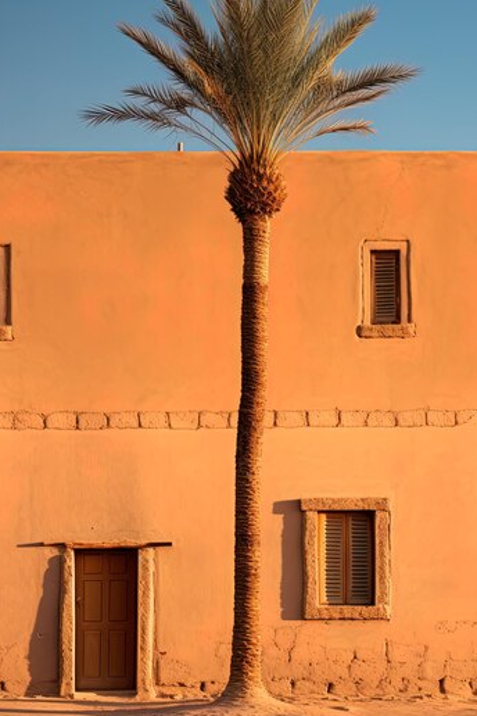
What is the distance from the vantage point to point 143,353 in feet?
71.3

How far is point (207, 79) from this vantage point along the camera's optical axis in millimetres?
19958

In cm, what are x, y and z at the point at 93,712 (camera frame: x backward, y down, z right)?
(-1949, 407, -167)

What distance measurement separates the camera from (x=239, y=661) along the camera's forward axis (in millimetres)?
19649

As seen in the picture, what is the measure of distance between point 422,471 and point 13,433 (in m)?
5.24

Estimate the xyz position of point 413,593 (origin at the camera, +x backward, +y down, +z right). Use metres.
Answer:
(-21.29, 2.96, 2.21)

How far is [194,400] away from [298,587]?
271 centimetres

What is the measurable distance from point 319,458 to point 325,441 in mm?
223

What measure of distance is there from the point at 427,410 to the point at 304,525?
2.16m

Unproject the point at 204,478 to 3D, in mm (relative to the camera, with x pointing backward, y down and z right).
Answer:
(-21483, 1525, -432)

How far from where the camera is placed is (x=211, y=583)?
70.0 ft

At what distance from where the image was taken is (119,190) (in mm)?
21955

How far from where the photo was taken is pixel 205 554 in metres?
21.4

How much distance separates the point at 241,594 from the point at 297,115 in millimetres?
5763

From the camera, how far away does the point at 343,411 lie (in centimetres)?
2153

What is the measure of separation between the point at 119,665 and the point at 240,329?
4.54 m

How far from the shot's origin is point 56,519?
21.5 meters

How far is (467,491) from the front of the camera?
2145cm
